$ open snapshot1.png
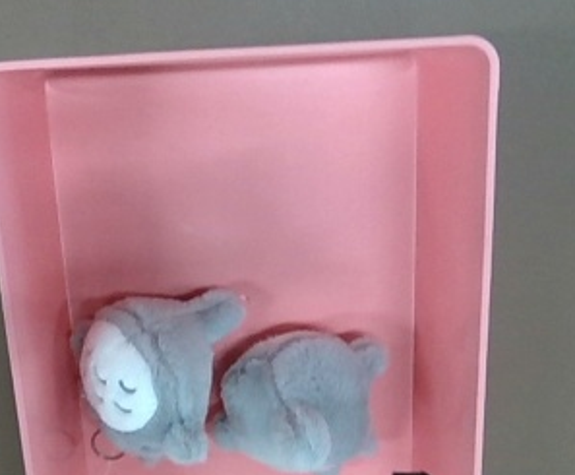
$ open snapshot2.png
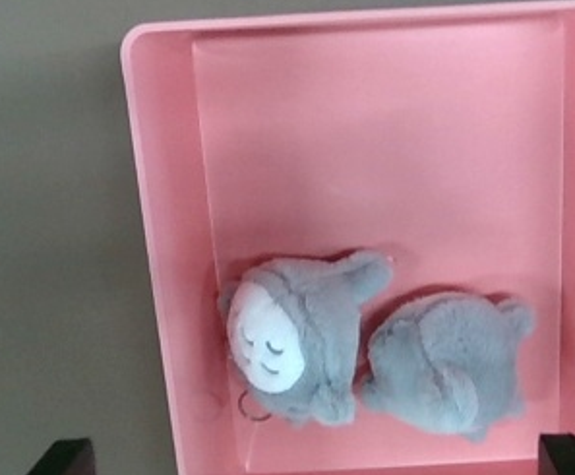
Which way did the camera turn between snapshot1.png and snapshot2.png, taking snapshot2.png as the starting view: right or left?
right

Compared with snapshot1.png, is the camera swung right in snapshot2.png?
no

